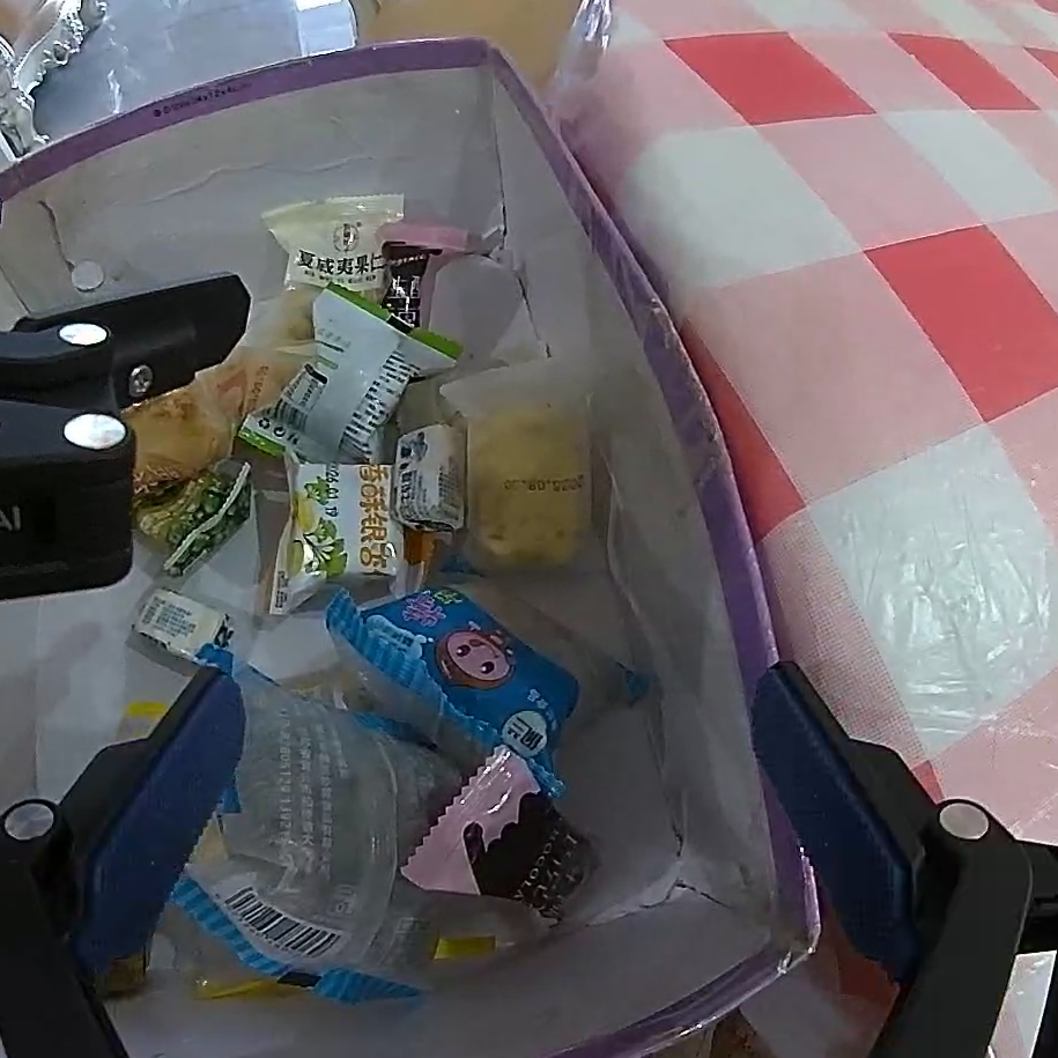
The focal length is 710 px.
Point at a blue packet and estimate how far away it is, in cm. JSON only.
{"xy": [474, 685], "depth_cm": 17.9}
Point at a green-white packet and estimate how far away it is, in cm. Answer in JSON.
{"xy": [333, 413], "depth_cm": 25.1}
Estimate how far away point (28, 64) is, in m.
1.343
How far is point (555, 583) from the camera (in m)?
0.253
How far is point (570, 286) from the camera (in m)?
0.235
